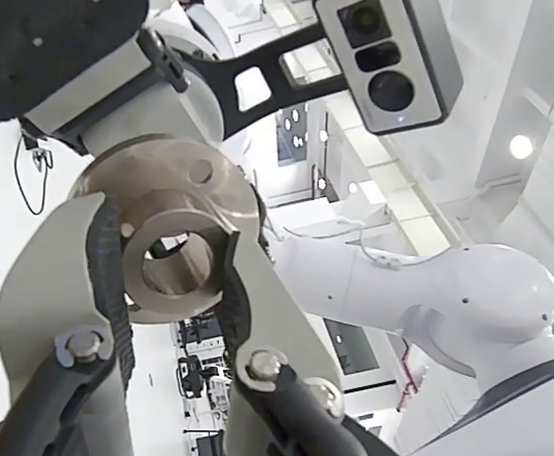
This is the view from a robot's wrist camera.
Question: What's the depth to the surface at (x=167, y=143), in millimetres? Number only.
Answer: 138

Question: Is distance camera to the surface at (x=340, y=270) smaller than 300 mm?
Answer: no

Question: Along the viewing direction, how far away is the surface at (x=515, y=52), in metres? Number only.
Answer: 4.469

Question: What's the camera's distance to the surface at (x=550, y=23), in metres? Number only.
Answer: 4.307

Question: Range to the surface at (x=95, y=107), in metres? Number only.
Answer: 0.151

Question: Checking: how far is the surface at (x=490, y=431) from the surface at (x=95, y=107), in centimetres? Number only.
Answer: 42.7

